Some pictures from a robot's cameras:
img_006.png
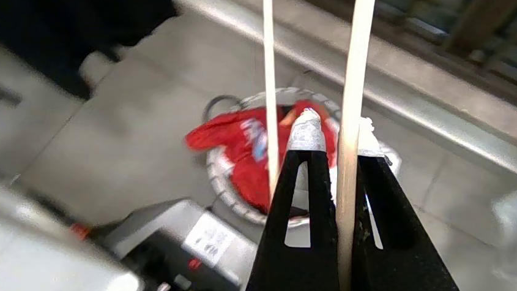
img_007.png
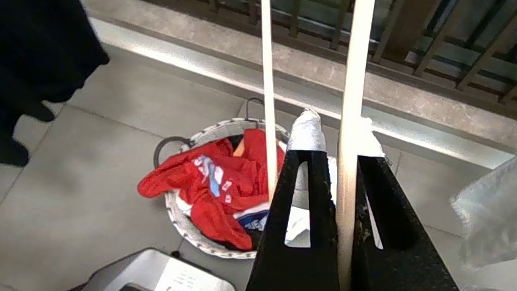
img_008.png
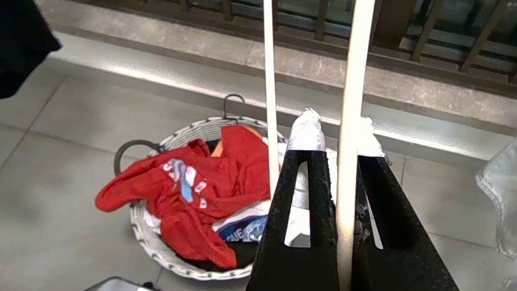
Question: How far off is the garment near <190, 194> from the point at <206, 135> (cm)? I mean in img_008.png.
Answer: 20.3 cm

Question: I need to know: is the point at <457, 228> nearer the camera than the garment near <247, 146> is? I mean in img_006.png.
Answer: no

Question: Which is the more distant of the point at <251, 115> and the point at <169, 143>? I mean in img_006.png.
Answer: the point at <169, 143>

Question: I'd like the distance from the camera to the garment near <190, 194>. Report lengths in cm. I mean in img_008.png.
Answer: 76.2 cm

